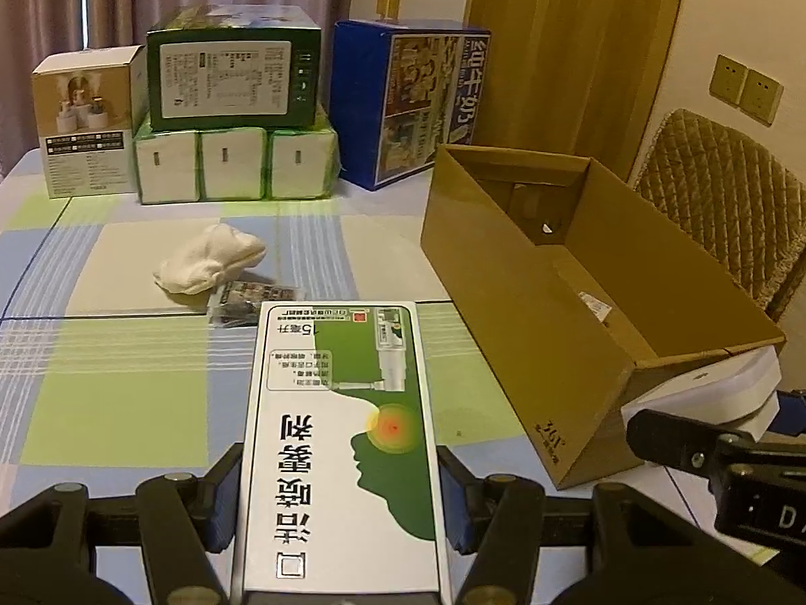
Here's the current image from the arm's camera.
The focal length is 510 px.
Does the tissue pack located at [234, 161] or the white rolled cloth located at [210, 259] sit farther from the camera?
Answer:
the tissue pack
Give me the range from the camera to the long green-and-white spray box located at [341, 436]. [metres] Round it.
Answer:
0.13 metres
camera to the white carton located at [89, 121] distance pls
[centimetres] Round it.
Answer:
53 centimetres
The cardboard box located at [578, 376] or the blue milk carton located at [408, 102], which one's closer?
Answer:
the cardboard box
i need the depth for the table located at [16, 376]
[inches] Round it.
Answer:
15 inches
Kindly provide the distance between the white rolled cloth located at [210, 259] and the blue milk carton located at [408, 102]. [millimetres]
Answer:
365 millimetres
